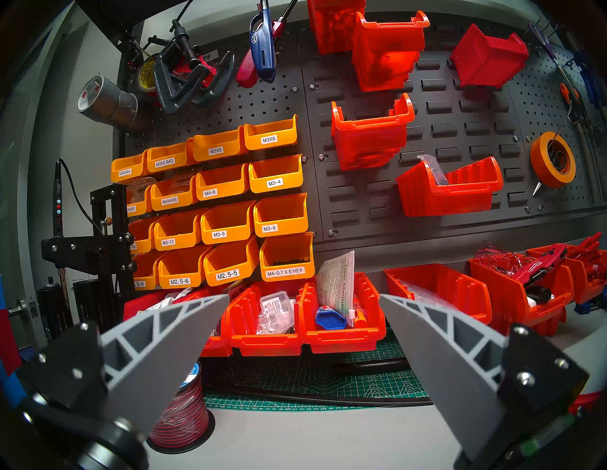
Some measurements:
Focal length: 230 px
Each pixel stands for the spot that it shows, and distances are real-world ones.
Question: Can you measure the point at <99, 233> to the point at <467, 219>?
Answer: roughly 0.710m

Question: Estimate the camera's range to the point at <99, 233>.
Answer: Maybe 0.382m.

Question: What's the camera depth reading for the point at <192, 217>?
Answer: It's roughly 0.460m from the lens.

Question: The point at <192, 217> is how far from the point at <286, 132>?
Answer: Somewhere around 0.255m.

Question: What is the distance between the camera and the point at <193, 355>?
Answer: I'd estimate 0.085m.

